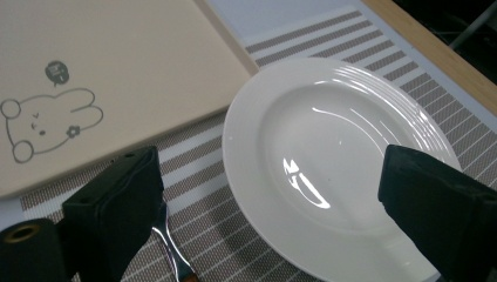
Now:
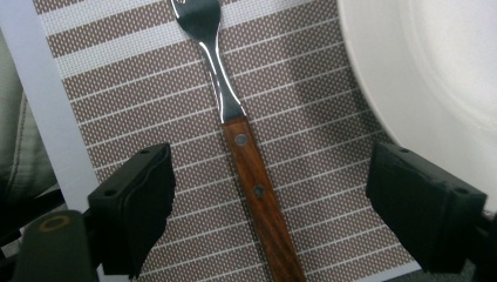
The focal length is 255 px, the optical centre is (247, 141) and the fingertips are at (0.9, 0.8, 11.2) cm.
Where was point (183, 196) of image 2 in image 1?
out of view
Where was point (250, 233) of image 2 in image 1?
out of view
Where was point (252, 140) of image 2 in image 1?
out of view
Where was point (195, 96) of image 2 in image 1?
[155, 268]
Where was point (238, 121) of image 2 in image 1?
[189, 278]
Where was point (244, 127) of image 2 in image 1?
[194, 281]
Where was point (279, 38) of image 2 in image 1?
[207, 213]
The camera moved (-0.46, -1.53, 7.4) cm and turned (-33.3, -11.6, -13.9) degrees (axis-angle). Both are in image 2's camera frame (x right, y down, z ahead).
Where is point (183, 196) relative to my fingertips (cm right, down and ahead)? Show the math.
In image 1: out of view, so can't triangulate
Estimated depth ≈ 14.0 cm
Right of the camera = (x - centre x) × depth / focal length = (183 - 247) × 14.0 / 255 = -3.5 cm
Down from the camera = (y - centre y) × depth / focal length = (196 - 141) × 14.0 / 255 = 3.0 cm
Offset = (right, down, depth) - fingertips = (-3.5, 3.0, 14.0) - (0.9, 0.8, 11.2) = (-4.4, 2.2, 2.8) cm
Would the fingertips close on that exact spot? no
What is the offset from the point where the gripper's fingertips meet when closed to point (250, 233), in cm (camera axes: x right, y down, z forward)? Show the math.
In image 1: out of view, so can't triangulate
Estimated depth ≈ 14.3 cm
Right of the camera = (x - centre x) × depth / focal length = (250 - 247) × 14.3 / 255 = 0.2 cm
Down from the camera = (y - centre y) × depth / focal length = (233 - 141) × 14.3 / 255 = 5.2 cm
Offset = (right, down, depth) - fingertips = (0.2, 5.2, 14.3) - (0.9, 0.8, 11.2) = (-0.7, 4.4, 3.1) cm
Would the fingertips close on that exact spot? no
